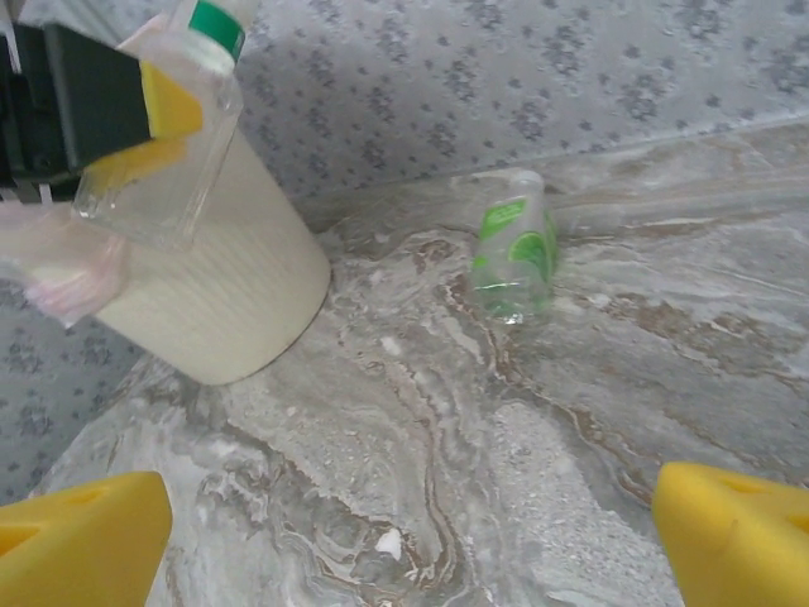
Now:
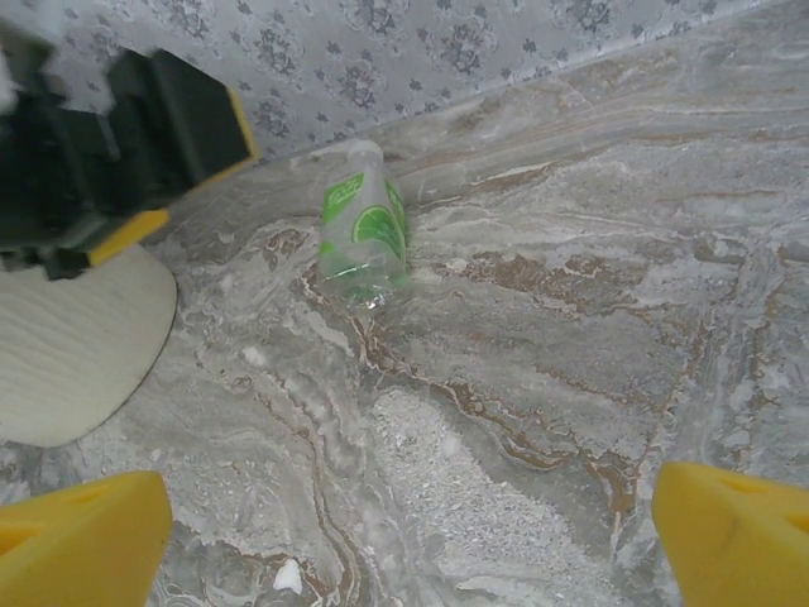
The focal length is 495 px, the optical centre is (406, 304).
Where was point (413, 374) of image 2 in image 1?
[538, 392]
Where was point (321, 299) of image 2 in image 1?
[461, 307]
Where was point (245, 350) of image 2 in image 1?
[383, 339]
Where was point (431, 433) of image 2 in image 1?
[546, 449]
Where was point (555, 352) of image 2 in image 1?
[687, 401]
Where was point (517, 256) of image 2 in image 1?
[663, 302]
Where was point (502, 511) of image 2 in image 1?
[605, 537]
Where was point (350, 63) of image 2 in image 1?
[527, 98]
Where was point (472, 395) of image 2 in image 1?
[593, 423]
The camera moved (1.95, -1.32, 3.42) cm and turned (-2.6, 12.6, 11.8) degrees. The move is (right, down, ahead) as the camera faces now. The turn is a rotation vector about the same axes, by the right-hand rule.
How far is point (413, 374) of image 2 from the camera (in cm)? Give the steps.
Match in image 1: (538, 392)
Lens distortion: small
Without the rotation = (538, 392) rotated by (2.6, -12.6, -11.8) degrees = (439, 350)
Shift in x = 439 - 413 = 26 px
Pixels from centre = 439 - 406 = 33 px
Depth = (focal length × move right - pixels from centre × move ahead) / shift = (495 × 1.95 - 33 × 3.42) / 26 = (965.25 - 112.86) / 26 = 852.39 / 26 = 32.8 cm
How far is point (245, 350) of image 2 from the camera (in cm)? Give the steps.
Match in image 1: (383, 339)
Lens distortion: small
Without the rotation = (383, 339) rotated by (2.6, -12.6, -11.8) degrees = (278, 333)
Shift in x = 278 - 245 = 33 px
Pixels from centre = 278 - 406 = -128 px
Depth = (focal length × move right - pixels from centre × move ahead) / shift = (495 × 1.95 - (-128) × 3.42) / 33 = (965.25 - (-437.76)) / 33 = 1403.01 / 33 = 42.5 cm
